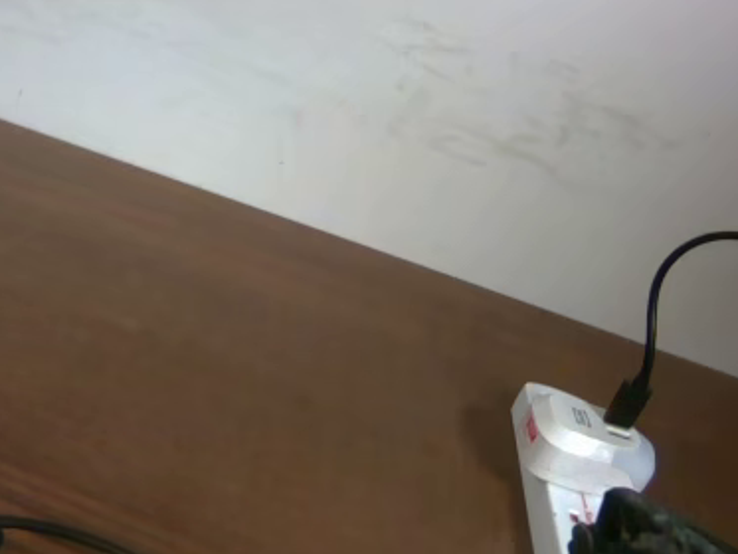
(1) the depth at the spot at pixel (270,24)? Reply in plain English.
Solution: 21.9 inches from the camera.
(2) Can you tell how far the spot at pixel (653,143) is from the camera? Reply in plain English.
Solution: I'd say 23.0 inches.
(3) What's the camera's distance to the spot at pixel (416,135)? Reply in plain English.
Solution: Roughly 23.3 inches.
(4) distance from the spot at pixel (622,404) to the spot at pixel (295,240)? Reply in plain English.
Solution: ~12.6 inches
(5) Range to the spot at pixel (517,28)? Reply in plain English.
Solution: Maybe 21.6 inches.
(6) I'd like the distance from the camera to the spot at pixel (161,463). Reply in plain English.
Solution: Around 12.3 inches.
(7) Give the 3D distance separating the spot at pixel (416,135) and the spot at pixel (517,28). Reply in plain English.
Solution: It comes to 4.7 inches.
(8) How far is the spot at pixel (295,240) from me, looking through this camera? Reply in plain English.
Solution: Estimated at 23.5 inches.
